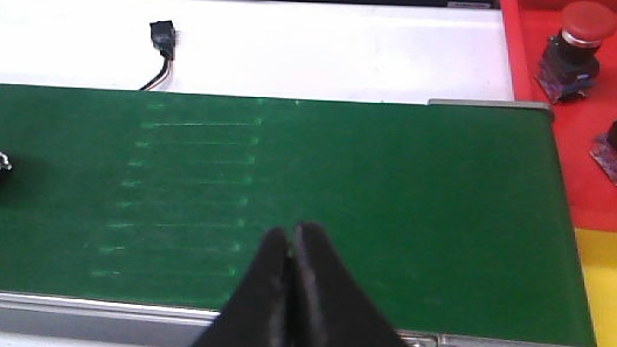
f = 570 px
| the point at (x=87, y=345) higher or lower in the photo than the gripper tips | Lower. |
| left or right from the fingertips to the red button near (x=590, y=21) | Right. |
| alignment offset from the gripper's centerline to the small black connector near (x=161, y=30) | Left by 12.1 centimeters, down by 4.1 centimeters. |
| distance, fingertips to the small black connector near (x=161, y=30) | 43.2 centimeters. |
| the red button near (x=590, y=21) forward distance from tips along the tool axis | 30.1 centimeters. |
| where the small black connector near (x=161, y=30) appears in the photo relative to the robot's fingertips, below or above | Above. |
